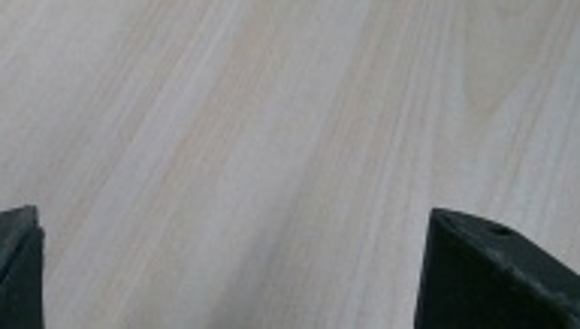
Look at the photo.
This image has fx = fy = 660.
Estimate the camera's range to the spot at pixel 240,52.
~6.9 in

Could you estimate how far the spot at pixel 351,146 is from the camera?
~6.7 in

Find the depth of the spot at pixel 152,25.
~6.8 in

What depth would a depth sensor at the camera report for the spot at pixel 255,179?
~6.3 in

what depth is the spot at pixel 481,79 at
~7.6 in

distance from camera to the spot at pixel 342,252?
~6.2 in

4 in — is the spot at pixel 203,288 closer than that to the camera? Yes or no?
no

